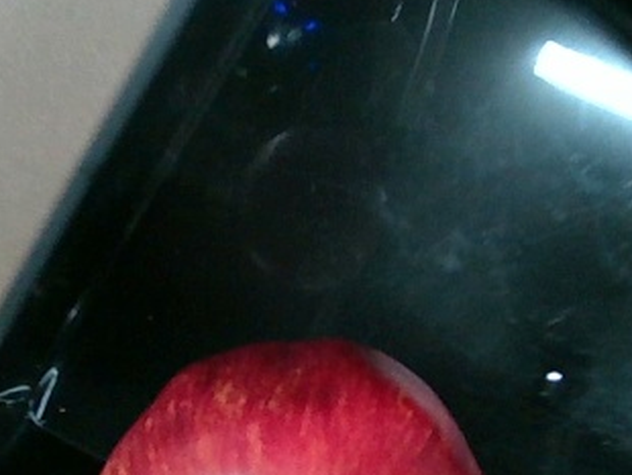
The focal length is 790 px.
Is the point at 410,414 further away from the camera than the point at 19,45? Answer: No
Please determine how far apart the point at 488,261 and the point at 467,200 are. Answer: About 0.9 inches.
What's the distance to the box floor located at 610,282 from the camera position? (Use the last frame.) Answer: Depth: 10.3 inches.
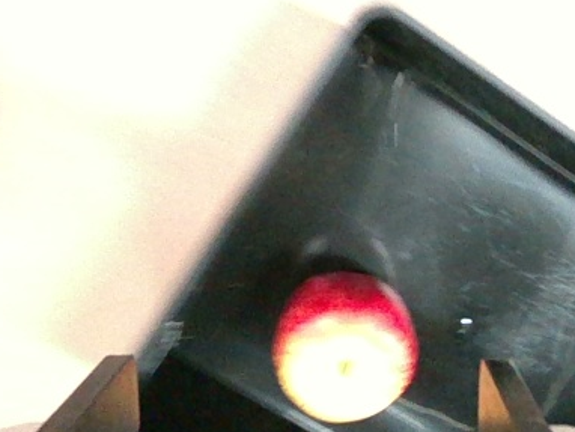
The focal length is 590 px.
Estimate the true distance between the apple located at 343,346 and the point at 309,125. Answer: Best guess: 4.8 inches.
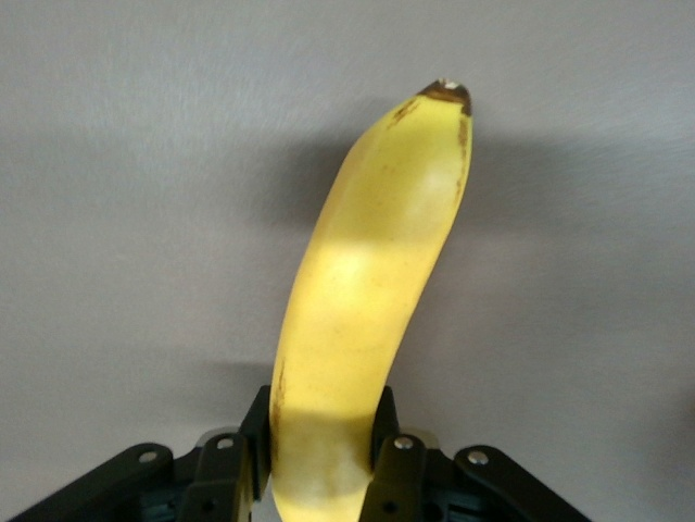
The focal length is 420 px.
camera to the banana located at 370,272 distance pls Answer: Estimated at 4.5 inches.
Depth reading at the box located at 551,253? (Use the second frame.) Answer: Close to 13.2 inches.
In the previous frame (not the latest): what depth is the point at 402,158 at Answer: 12.9 inches.
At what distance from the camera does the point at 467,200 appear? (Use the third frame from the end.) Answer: It's roughly 10.0 inches from the lens.
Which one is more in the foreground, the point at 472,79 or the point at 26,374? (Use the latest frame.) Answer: The nearer one is the point at 472,79.
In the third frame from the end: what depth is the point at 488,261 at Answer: About 10.2 inches.
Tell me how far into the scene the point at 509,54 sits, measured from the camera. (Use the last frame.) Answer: The depth is 5.3 inches.
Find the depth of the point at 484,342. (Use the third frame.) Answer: About 6.4 inches from the camera.
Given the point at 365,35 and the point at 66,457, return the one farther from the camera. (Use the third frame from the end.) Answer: That would be the point at 66,457.
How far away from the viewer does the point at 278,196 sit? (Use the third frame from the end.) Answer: I'd estimate 10.0 inches.
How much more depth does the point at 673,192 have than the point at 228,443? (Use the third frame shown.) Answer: Approximately 1.1 inches.
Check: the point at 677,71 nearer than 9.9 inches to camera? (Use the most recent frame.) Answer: Yes
